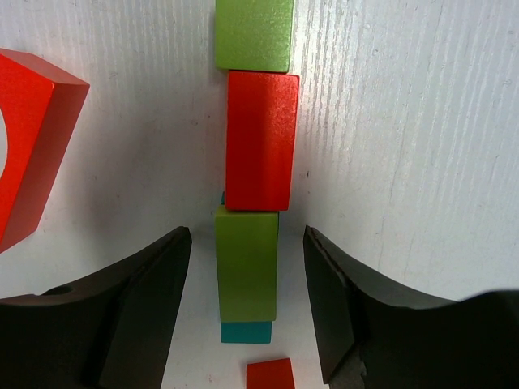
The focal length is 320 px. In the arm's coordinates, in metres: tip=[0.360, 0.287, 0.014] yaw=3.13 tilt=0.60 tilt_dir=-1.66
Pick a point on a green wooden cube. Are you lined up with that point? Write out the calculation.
Green wooden cube: at (246, 234)
Going straight down, the gripper lands at: (246, 234)
Gap right in the image ~ 0.000 m
Gap up in the image ~ 0.009 m
Image right, in the arm's axes = (cos(yaw), sin(yaw)) = (cos(3.13), sin(3.13)) = (-1.000, 0.012)
Image up, in the arm's axes = (-sin(yaw), cos(yaw)) = (-0.012, -1.000)
Move = gap right * image right + gap up * image up = 0.000 * (-1.000, 0.012) + 0.009 * (-0.012, -1.000) = (0.000, -0.009) m
New position = tip + move = (0.360, 0.287) + (0.000, -0.009) = (0.360, 0.278) m
Length of the move = sqrt(0.000**2 + (-0.009)**2) = 0.009 m
Lined up (within 0.02 m)? 0.009 < 0.02, so yes
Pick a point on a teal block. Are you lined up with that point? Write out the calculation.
Teal block: at (255, 332)
Going straight down, the gripper lands at: (246, 234)
Gap right in the image ~ 0.005 m
Gap up in the image ~ -0.047 m
Image right, in the arm's axes = (cos(yaw), sin(yaw)) = (cos(3.13), sin(3.13)) = (-1.000, 0.012)
Image up, in the arm's axes = (-sin(yaw), cos(yaw)) = (-0.012, -1.000)
Move = gap right * image right + gap up * image up = 0.005 * (-1.000, 0.012) + (-0.047) * (-0.012, -1.000) = (-0.004, 0.047) m
New position = tip + move = (0.360, 0.287) + (-0.004, 0.047) = (0.356, 0.334) m
Length of the move = sqrt((-0.004)**2 + 0.047**2) = 0.047 m
Lined up (within 0.02 m)? 0.047 >= 0.02, so no
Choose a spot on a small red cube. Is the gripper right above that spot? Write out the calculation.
Small red cube: at (272, 374)
Going straight down, the gripper lands at: (246, 234)
Gap right in the image ~ 0.014 m
Gap up in the image ~ -0.080 m
Image right, in the arm's axes = (cos(yaw), sin(yaw)) = (cos(3.13), sin(3.13)) = (-1.000, 0.012)
Image up, in the arm's axes = (-sin(yaw), cos(yaw)) = (-0.012, -1.000)
Move = gap right * image right + gap up * image up = 0.014 * (-1.000, 0.012) + (-0.080) * (-0.012, -1.000) = (-0.013, 0.080) m
New position = tip + move = (0.360, 0.287) + (-0.013, 0.080) = (0.347, 0.367) m
Length of the move = sqrt((-0.013)**2 + 0.080**2) = 0.081 m
Lined up (within 0.02 m)? 0.081 >= 0.02, so no
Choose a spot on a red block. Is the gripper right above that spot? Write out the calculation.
Red block: at (262, 109)
Going straight down, the gripper lands at: (246, 234)
Gap right in the image ~ 0.005 m
Gap up in the image ~ 0.057 m
Image right, in the arm's axes = (cos(yaw), sin(yaw)) = (cos(3.13), sin(3.13)) = (-1.000, 0.012)
Image up, in the arm's axes = (-sin(yaw), cos(yaw)) = (-0.012, -1.000)
Move = gap right * image right + gap up * image up = 0.005 * (-1.000, 0.012) + 0.057 * (-0.012, -1.000) = (-0.006, -0.057) m
New position = tip + move = (0.360, 0.287) + (-0.006, -0.057) = (0.354, 0.230) m
Length of the move = sqrt((-0.006)**2 + (-0.057)**2) = 0.057 m
Lined up (within 0.02 m)? 0.057 >= 0.02, so no
